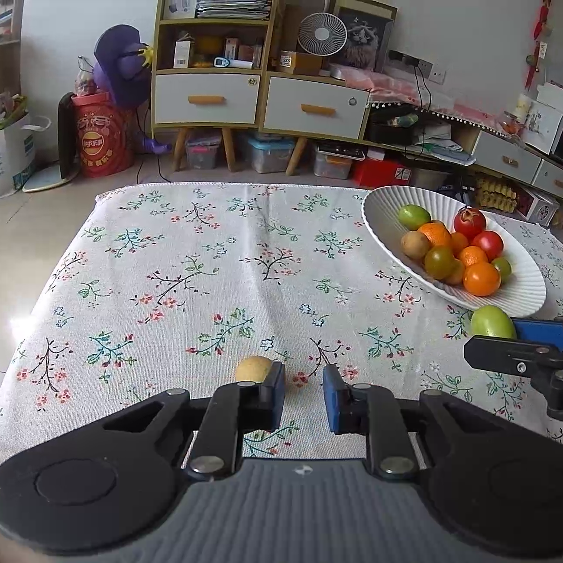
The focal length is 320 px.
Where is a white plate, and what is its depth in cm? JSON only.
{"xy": [523, 296], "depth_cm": 25.7}
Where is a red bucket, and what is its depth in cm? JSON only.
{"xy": [104, 145], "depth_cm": 94.3}
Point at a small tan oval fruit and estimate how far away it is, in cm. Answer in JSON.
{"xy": [415, 245], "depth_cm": 26.7}
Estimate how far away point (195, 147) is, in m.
1.058
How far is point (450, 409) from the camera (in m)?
0.085
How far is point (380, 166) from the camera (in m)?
1.191
